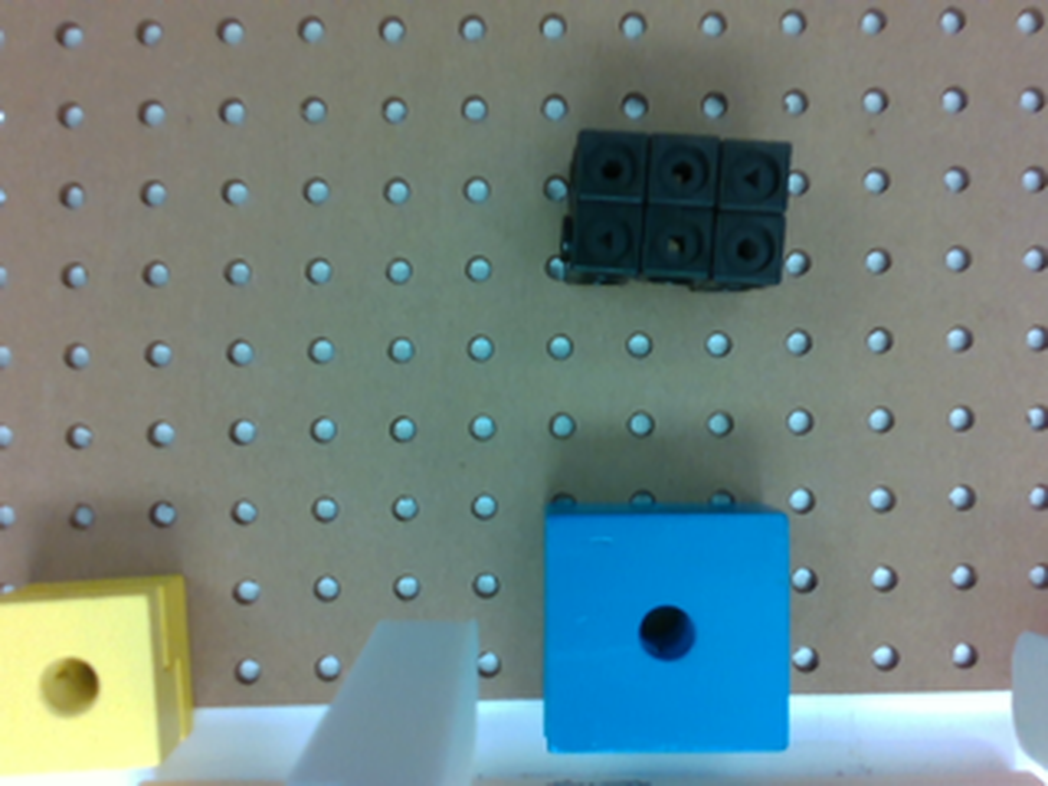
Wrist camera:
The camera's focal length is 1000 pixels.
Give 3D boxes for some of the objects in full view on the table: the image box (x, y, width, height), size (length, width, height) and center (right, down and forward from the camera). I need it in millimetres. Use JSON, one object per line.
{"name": "blue cube", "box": [544, 504, 245, 249], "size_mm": [70, 69, 31], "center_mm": [41, 68, 304]}

